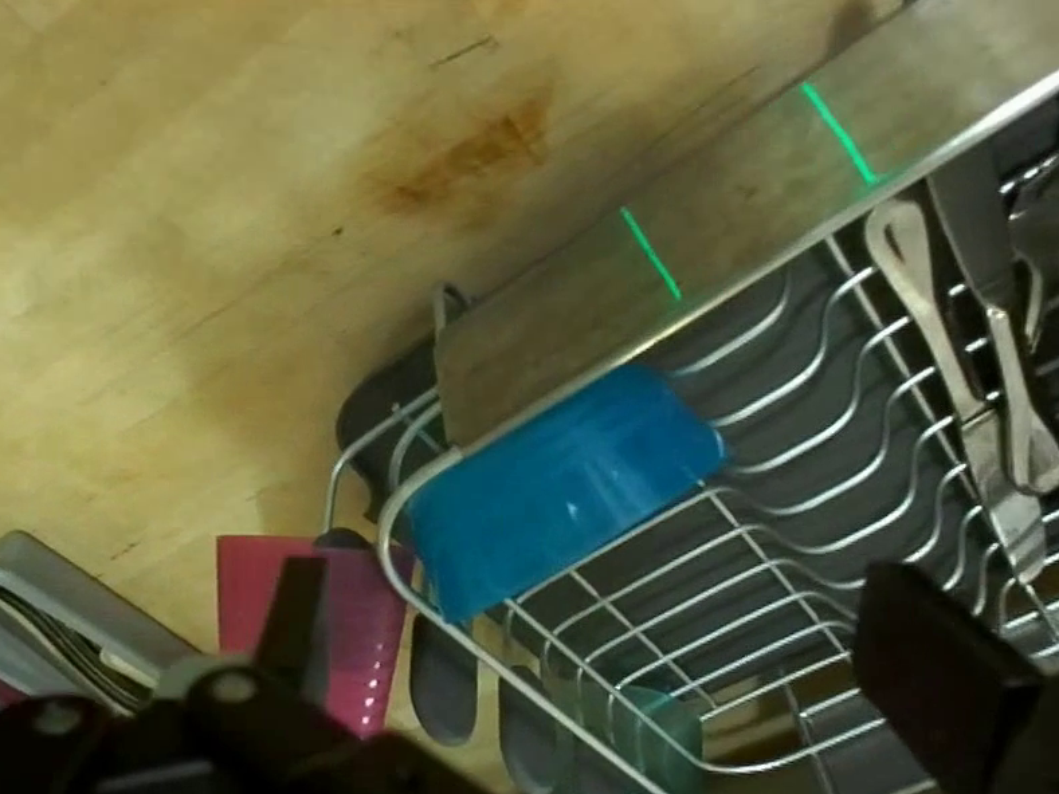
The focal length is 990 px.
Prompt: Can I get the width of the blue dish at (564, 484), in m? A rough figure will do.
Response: about 0.05 metres

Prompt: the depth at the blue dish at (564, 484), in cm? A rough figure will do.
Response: about 30 centimetres

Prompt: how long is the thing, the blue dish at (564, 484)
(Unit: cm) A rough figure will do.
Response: about 10 centimetres

